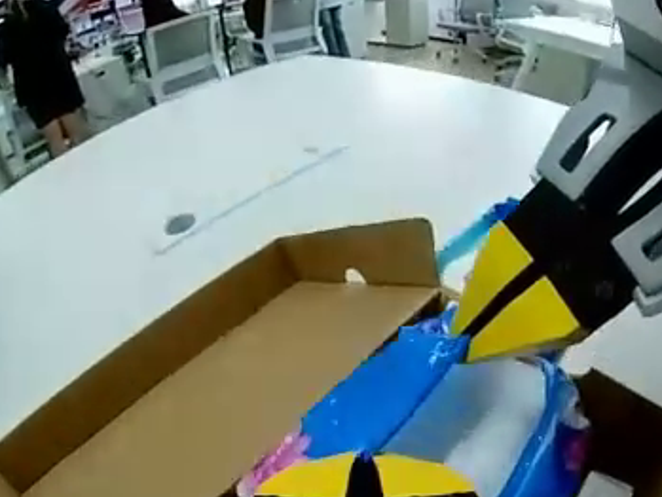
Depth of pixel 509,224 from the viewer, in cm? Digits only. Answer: 12.7
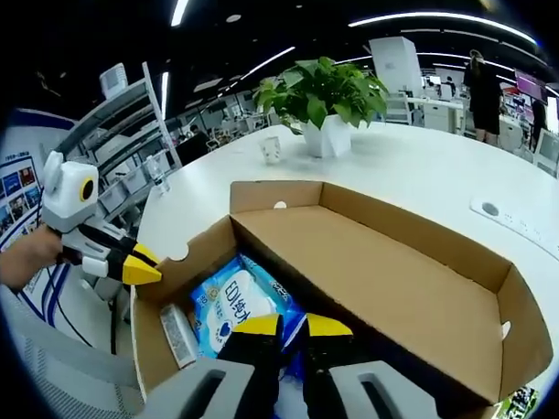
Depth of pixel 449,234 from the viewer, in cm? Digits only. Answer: 14.7
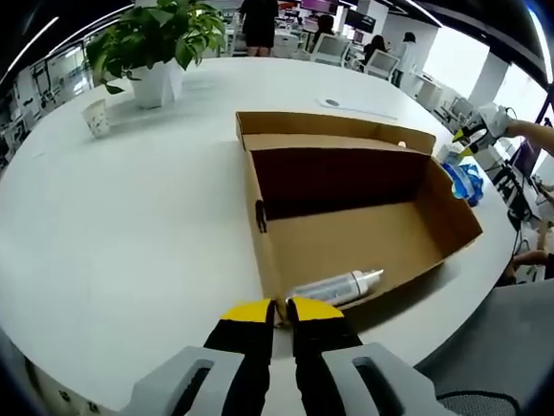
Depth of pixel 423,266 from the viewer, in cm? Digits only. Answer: 23.0
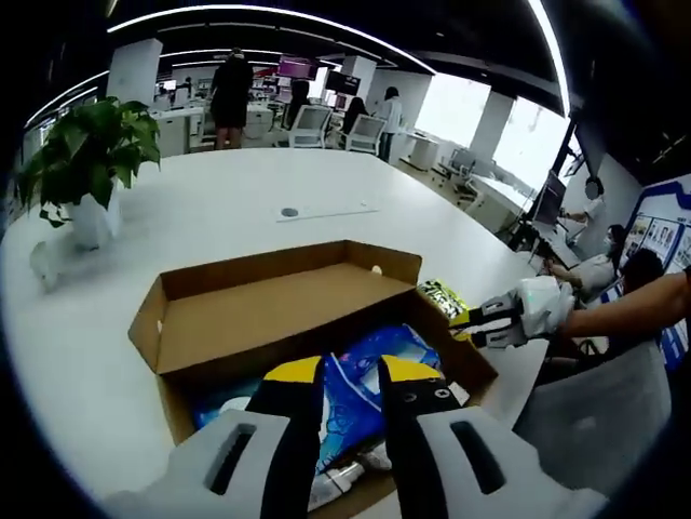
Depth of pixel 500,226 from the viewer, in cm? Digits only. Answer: 235.7
